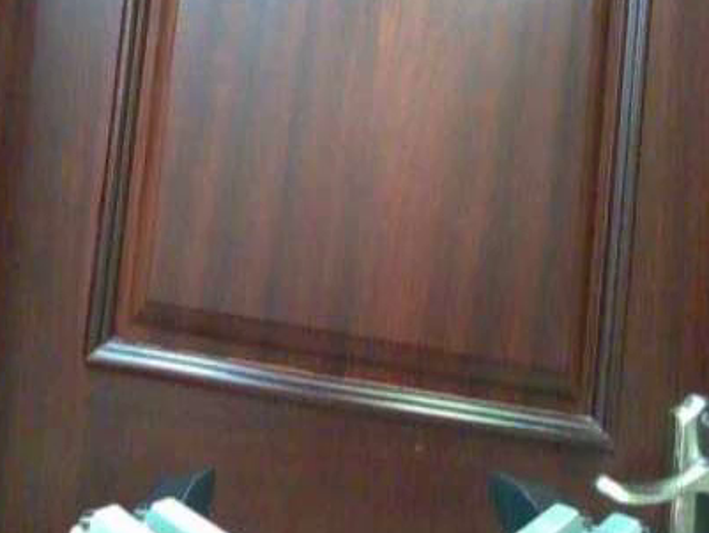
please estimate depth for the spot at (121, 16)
Roughly 467 millimeters
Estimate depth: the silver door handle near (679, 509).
Roughly 452 millimeters
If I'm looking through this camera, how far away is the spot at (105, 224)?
Roughly 455 millimeters
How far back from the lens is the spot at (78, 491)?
Roughly 437 millimeters
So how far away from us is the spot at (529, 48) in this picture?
Roughly 488 millimeters
